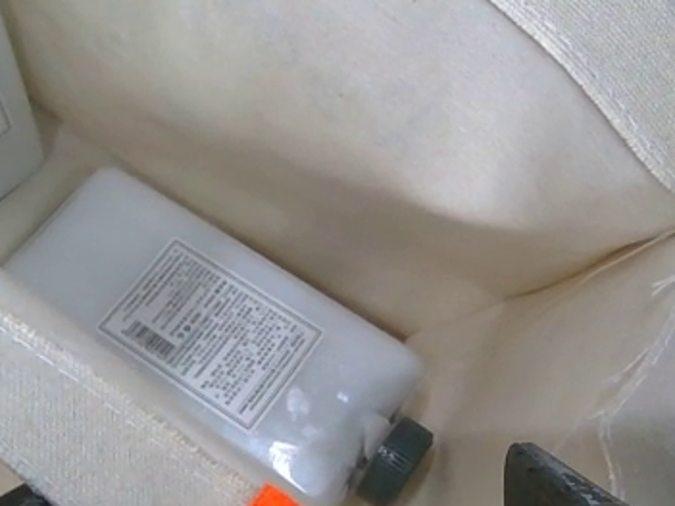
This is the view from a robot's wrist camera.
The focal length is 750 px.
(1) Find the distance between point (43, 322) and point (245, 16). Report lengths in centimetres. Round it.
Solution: 13
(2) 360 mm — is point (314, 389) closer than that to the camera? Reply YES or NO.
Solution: YES
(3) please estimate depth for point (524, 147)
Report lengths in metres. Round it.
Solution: 0.21
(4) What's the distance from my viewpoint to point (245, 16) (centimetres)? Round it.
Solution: 23
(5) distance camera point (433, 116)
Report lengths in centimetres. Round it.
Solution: 22
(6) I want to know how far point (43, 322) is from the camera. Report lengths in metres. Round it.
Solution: 0.13
